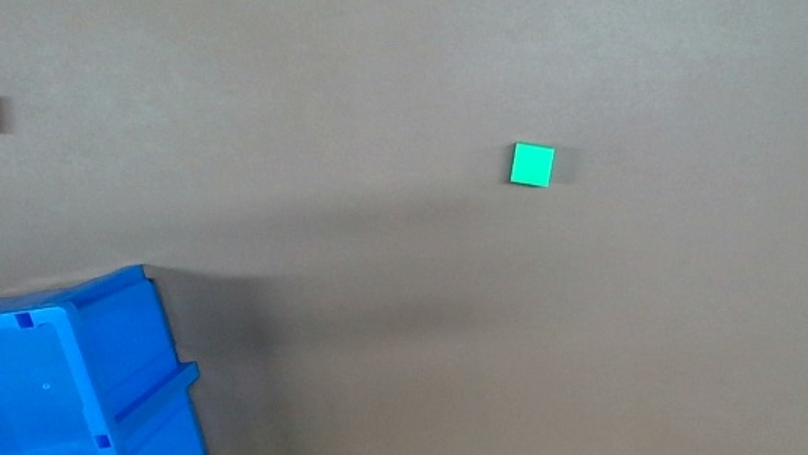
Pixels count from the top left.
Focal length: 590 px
Operator: What's the grasp width for the green cube at <532, 166>?
Robot: 4.0 cm
Operator: how far away is the green cube at <532, 166> from the large blue plastic bin at <146, 384>
Robot: 43.7 cm
